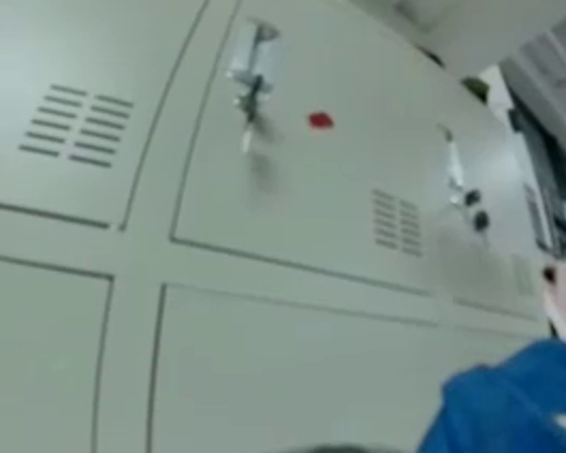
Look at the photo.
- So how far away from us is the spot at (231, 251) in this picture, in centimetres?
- 23.2 centimetres.
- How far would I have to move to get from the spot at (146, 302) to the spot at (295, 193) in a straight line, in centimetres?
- 14.8 centimetres.
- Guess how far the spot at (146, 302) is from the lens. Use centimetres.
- 19.3 centimetres.
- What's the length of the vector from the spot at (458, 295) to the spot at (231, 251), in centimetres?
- 26.0 centimetres.
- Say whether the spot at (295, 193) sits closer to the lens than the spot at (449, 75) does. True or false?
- True.
